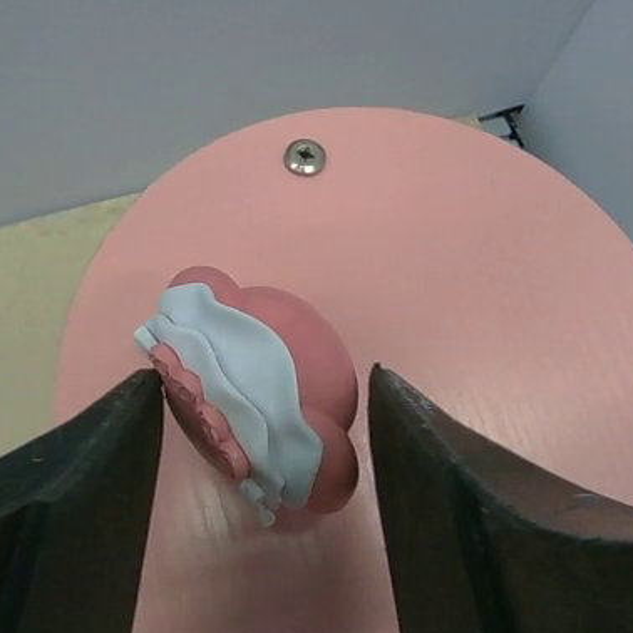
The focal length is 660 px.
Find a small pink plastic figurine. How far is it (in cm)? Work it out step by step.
Position in the image: (257, 369)
Edges: (169, 283), (354, 487)
Size in the image = √((354 − 169)² + (487 − 283)²) = 275 px
Physical size ≈ 5.4 cm
Depth = focal length × physical size / size in the image = 660 × 5.4 / 275 = 13.0 cm
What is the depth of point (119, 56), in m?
0.451
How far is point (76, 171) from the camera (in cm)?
55.5
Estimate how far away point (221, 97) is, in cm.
52.5
